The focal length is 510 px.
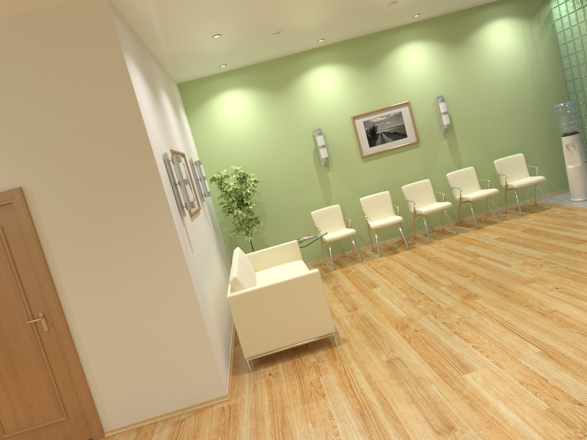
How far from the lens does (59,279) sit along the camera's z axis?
13.1 ft

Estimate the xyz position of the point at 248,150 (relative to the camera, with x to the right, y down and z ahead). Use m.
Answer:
(-0.72, -1.11, 8.09)

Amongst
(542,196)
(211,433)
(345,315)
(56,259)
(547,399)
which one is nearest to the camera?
(547,399)

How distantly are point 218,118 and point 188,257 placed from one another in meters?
4.23

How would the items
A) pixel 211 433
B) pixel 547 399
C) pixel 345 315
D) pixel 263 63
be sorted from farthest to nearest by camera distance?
pixel 263 63 > pixel 345 315 > pixel 211 433 > pixel 547 399

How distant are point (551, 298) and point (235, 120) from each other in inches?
208

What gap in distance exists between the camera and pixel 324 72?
26.5 feet

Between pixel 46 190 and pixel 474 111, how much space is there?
680 centimetres

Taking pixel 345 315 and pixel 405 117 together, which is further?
pixel 405 117

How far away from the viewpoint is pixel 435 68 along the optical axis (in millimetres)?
8242

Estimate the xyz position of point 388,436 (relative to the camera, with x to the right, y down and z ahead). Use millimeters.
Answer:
(584, 1325, 3112)

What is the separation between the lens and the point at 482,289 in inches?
204

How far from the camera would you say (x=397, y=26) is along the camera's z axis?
8.06 meters

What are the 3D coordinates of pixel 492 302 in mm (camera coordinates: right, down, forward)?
(1855, 774, 4748)

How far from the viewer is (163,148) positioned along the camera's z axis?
4.54 m

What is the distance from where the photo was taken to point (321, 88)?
810 centimetres

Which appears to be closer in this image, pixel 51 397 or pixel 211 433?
pixel 211 433

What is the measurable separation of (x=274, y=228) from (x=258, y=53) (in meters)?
2.71

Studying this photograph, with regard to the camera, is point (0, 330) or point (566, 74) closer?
point (0, 330)

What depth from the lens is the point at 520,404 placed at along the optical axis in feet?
10.1

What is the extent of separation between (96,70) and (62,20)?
43cm

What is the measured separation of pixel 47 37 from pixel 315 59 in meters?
4.91

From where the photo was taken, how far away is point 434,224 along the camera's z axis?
8492mm
